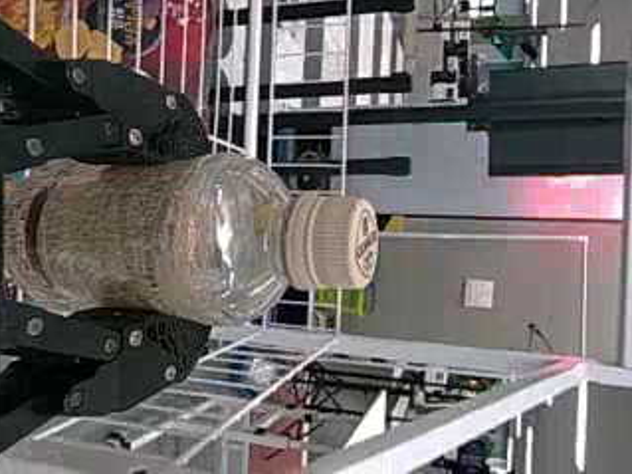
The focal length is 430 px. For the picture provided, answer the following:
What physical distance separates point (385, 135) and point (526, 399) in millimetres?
1990

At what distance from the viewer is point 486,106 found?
1192 mm

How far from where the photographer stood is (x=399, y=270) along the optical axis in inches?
80.12

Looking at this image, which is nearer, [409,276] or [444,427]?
[444,427]

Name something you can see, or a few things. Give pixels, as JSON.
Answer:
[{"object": "clear bottle", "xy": [135, 237]}, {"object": "cream cap", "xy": [333, 240]}]

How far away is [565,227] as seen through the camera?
5.903 ft

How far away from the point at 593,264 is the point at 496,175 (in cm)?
82.4

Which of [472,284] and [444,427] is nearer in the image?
[444,427]

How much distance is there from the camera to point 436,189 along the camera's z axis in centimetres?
202.7

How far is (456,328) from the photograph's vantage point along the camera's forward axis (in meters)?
1.915

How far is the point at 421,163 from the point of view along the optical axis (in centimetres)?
206.5

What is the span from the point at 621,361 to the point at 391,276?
1.732m

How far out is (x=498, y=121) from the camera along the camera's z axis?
3.980 feet

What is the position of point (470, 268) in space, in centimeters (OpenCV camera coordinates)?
(70.8, 14.5, 190.3)

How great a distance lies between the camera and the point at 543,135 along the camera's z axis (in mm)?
1188

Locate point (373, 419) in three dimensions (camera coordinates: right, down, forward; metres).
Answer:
(0.202, 0.632, 1.479)

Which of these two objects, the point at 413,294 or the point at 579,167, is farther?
the point at 413,294

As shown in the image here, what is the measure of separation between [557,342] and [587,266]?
0.350 m
